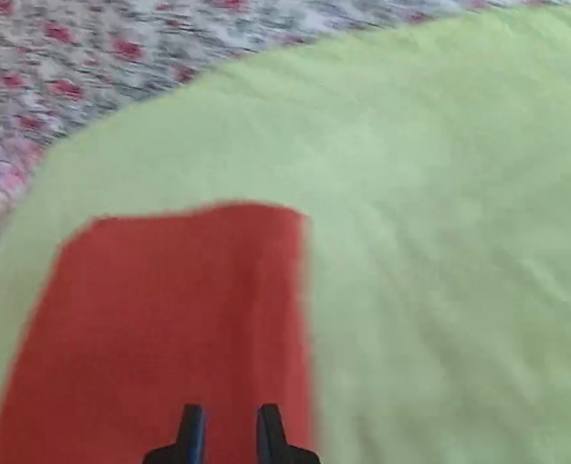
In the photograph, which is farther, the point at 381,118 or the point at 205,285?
the point at 381,118

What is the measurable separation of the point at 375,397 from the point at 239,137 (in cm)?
27.3

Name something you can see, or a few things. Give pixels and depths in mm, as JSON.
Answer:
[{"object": "cloth", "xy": [167, 327], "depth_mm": 219}]

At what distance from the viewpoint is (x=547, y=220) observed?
20.8 cm

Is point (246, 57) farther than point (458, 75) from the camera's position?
Yes

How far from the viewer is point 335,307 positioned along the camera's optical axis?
0.762ft

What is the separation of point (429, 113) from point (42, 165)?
56.0cm

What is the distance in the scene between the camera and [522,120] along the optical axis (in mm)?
260

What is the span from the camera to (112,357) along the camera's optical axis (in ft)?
0.714

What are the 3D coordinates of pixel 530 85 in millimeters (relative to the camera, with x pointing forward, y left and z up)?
(274, -204, 132)

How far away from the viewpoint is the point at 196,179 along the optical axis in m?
0.367

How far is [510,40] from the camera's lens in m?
0.301

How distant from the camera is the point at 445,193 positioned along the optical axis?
261mm

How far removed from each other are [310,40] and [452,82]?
16.8 cm

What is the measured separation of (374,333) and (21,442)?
231mm

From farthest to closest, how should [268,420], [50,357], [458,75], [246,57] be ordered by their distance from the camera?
[246,57] → [458,75] → [50,357] → [268,420]

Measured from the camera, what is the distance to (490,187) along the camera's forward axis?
246mm

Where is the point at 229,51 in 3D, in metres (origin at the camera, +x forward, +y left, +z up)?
(0.440, 0.058, 0.217)
